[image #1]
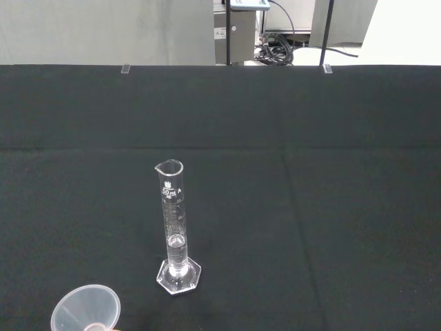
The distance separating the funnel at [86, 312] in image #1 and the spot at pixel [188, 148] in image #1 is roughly 16.5 inches.
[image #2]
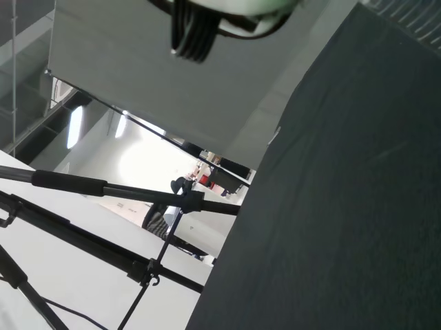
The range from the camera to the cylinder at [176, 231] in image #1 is 20.0 inches.
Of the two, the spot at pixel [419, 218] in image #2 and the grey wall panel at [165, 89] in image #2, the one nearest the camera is the spot at pixel [419, 218] in image #2.
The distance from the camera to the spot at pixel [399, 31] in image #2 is 14.9 inches.
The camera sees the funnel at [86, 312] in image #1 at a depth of 16.9 inches.
